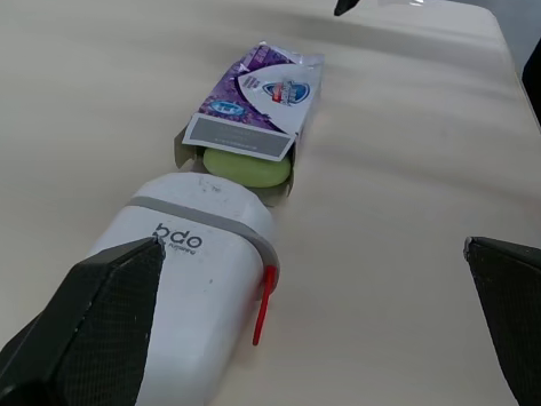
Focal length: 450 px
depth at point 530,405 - 3 in.
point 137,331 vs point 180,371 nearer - Point 137,331.
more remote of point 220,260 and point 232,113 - Point 232,113.
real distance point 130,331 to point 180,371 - 2 in.
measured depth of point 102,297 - 3 in.
